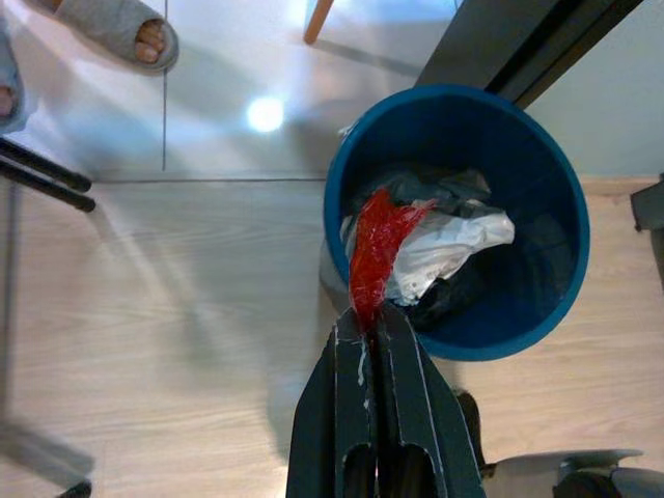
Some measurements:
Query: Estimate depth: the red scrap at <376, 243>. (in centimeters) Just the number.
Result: 9.9
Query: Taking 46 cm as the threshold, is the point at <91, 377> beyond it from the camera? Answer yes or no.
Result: yes
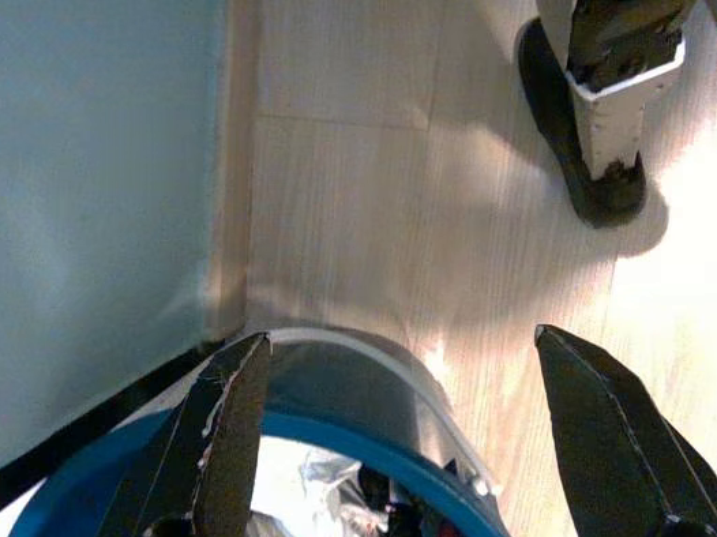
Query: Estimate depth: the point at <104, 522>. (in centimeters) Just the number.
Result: 6.8
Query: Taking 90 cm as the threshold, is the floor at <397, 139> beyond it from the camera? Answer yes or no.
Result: no
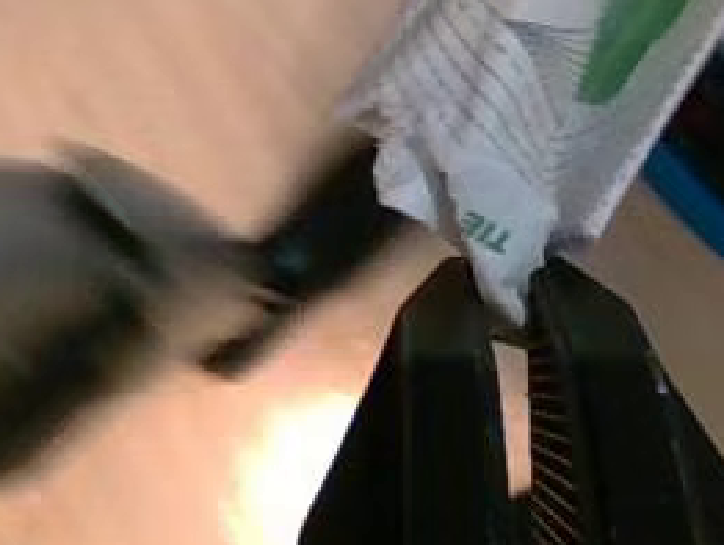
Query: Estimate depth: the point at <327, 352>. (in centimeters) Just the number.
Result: 66.9
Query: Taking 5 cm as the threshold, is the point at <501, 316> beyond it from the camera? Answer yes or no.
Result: yes
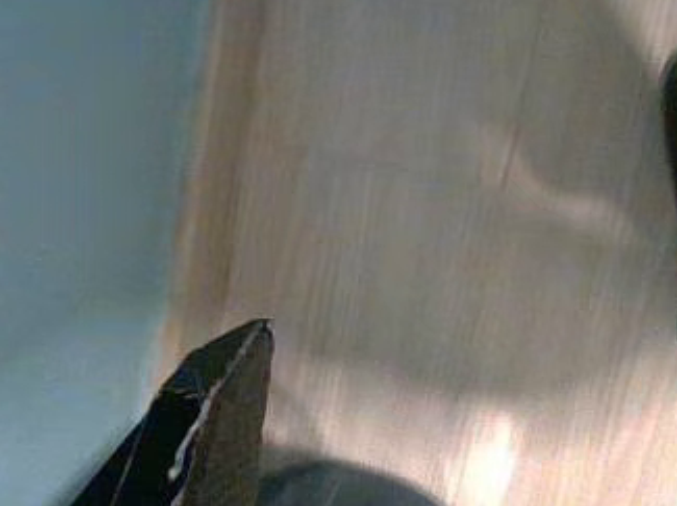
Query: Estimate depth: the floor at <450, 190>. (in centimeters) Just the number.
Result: 55.4
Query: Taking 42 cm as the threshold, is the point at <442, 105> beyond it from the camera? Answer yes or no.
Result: yes
